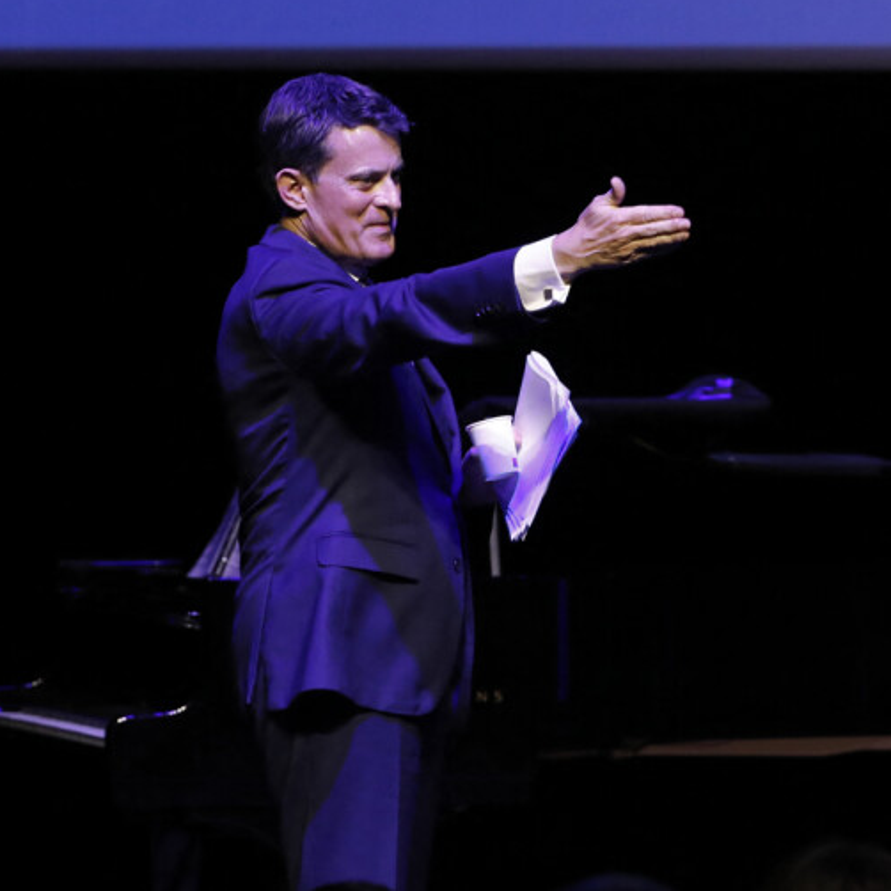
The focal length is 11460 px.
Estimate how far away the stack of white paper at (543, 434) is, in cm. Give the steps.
Endpoints: (549, 363), (511, 539)
Actual size ≈ 25.7 cm
Size in the image = √((549 - 511)² + (539 - 363)²) = 180 px
Distance = focal length × actual size / size in the image = 11460 × 25.7 / 180 = 1636.2 cm
